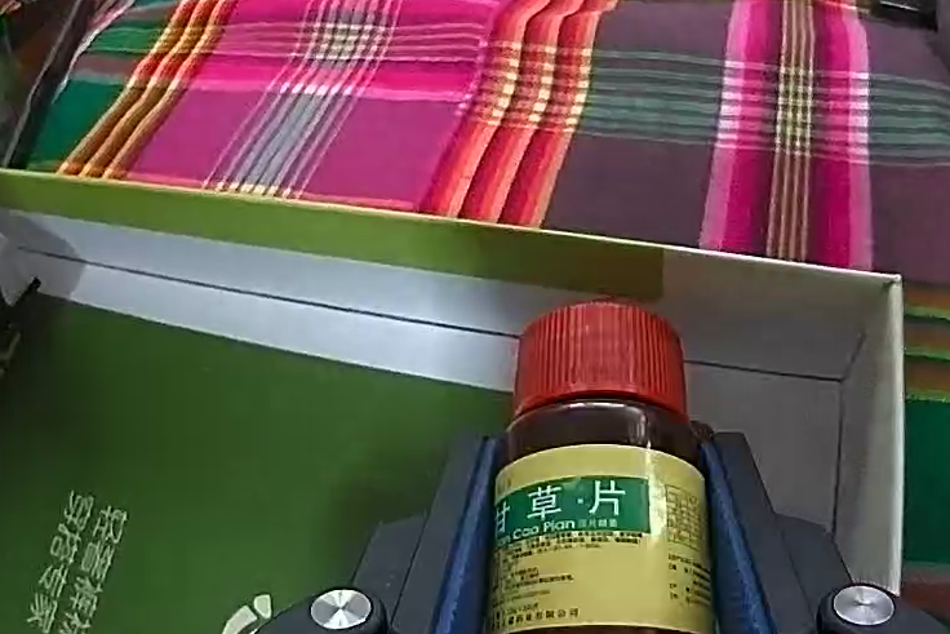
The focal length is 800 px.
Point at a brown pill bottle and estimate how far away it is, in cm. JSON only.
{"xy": [599, 564], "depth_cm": 9.2}
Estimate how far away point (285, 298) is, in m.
0.162
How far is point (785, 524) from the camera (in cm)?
9.5
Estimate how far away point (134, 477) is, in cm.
14.1
